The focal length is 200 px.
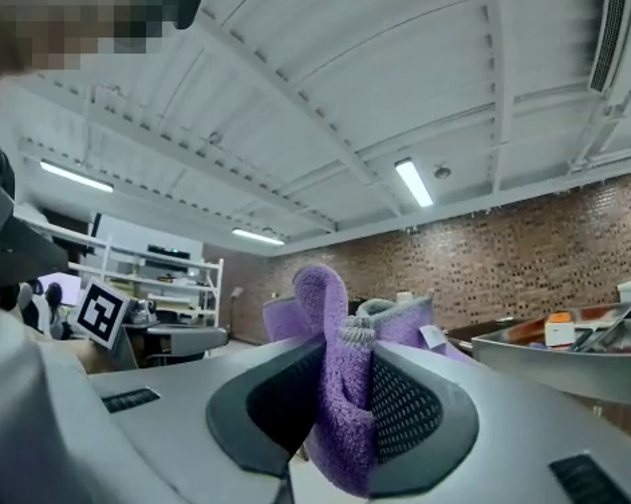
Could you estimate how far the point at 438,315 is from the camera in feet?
13.209

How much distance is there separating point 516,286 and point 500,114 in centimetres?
338.9

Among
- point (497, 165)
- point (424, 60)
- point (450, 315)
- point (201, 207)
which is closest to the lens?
point (424, 60)

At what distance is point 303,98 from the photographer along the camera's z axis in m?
2.292

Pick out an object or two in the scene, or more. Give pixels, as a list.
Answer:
- purple cloth [340,400]

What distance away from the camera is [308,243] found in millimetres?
6993

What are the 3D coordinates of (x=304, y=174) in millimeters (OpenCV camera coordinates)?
(-245, -1603, 4031)

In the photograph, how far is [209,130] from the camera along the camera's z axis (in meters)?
2.807

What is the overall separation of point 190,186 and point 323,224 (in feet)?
12.235

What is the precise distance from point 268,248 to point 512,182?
8.075 m

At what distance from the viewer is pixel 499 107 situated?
1.776 m

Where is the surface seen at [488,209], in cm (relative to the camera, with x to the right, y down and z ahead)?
(400.9, -94.7, 364.4)

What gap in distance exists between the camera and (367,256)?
5565 mm

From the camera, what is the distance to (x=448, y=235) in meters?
4.205

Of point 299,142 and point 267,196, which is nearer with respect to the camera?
point 299,142

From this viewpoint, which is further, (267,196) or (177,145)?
(267,196)

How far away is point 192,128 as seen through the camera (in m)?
2.703

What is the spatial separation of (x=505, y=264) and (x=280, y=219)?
6063mm
